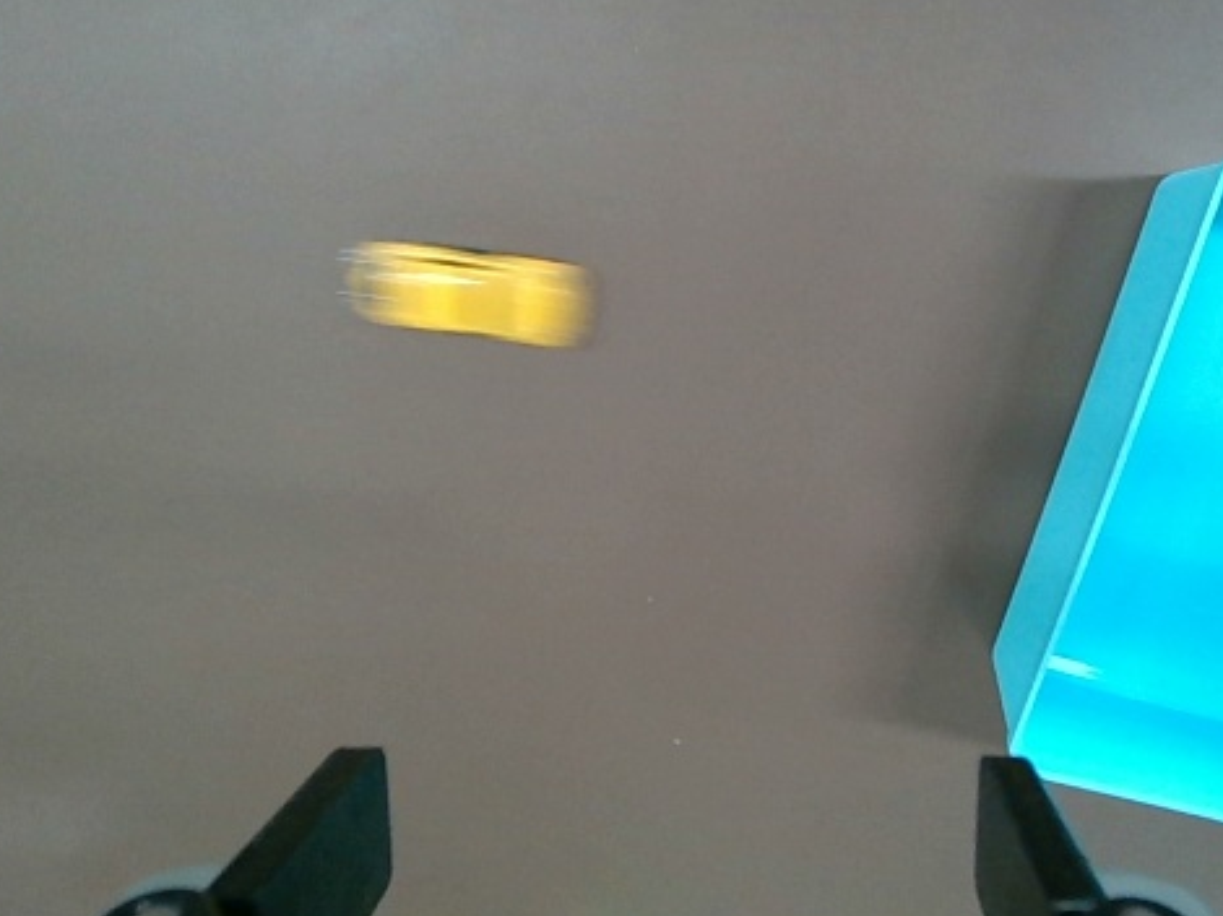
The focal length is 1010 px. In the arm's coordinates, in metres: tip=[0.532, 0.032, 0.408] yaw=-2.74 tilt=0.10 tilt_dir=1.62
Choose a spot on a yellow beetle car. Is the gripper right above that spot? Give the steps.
Yellow beetle car: at (511, 297)
Spot straight below the gripper: (757, 363)
Gap right in the picture ~ -0.136 m
Gap up in the picture ~ 0.038 m
Picture right, in the arm's axes = (cos(yaw), sin(yaw)) = (cos(-2.74), sin(-2.74)) = (-0.920, -0.391)
Picture up, in the arm's axes = (-sin(yaw), cos(yaw)) = (0.391, -0.920)
Move = gap right * picture right + gap up * picture up = -0.136 * (-0.920, -0.391) + 0.038 * (0.391, -0.920) = (0.140, 0.018) m
Target = tip + move = (0.532, 0.032) + (0.140, 0.018) = (0.672, 0.050) m
Length of the move = sqrt(0.140**2 + 0.018**2) = 0.141 m
Lined up (within 0.02 m)? 0.141 >= 0.02, so no
